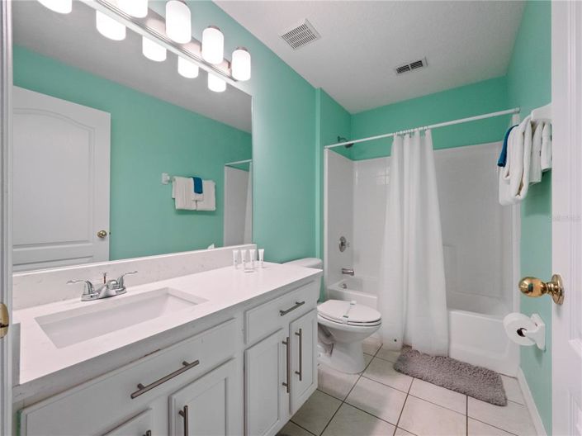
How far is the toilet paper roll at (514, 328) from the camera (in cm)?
122.1
